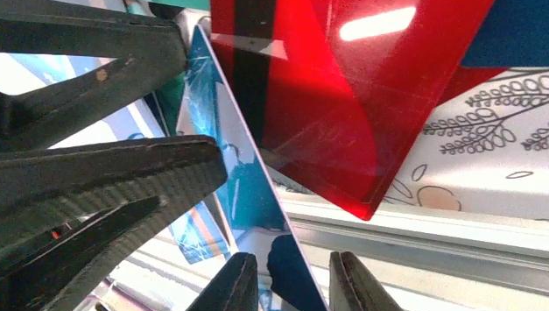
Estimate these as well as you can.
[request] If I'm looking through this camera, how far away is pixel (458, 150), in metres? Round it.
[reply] 0.08 metres.
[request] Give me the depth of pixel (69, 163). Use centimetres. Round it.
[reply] 7 centimetres.
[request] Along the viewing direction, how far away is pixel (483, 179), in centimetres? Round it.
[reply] 8 centimetres.
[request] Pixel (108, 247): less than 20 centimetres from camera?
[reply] Yes.
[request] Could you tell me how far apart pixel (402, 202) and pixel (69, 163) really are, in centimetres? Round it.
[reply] 8 centimetres.
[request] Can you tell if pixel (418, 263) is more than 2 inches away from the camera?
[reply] Yes.
